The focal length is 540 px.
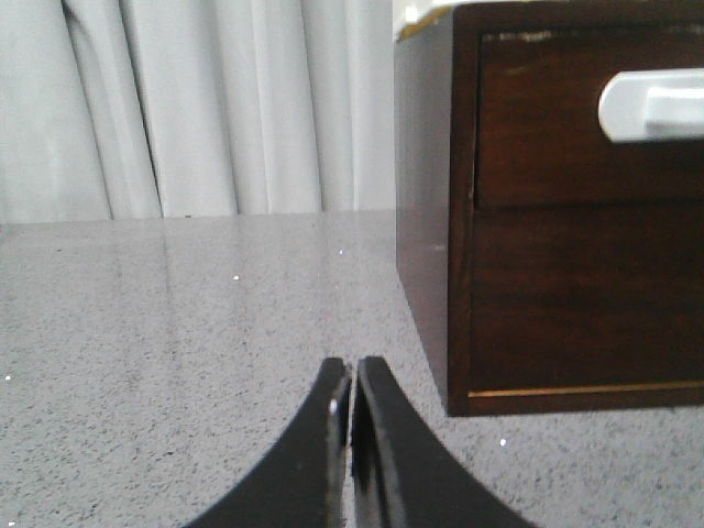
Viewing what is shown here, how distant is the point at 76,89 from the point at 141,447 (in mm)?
584

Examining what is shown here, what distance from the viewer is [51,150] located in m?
0.738

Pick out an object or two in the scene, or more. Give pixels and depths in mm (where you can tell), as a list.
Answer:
- grey speckled countertop (166, 329): 425 mm
- wooden cabinet (425, 219)

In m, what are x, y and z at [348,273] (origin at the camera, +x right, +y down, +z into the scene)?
(-0.005, 0.031, 0.531)

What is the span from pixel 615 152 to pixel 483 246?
76 millimetres

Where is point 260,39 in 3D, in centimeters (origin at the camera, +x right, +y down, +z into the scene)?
(-11.7, -25.8, 69.2)

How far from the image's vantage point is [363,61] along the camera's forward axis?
71.1cm

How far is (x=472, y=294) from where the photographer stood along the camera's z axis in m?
0.283

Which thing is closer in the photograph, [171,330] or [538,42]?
[538,42]

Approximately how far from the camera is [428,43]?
0.304 metres

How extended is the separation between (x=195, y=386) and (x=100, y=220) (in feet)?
1.703

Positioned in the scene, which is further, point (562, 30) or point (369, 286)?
point (369, 286)

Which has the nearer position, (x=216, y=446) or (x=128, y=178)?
(x=216, y=446)

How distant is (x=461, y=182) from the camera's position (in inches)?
10.48

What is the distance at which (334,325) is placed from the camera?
0.421m

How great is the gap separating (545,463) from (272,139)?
57.1 centimetres

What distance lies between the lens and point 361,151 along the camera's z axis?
2.467 feet

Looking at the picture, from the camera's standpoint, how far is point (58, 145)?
73.6cm
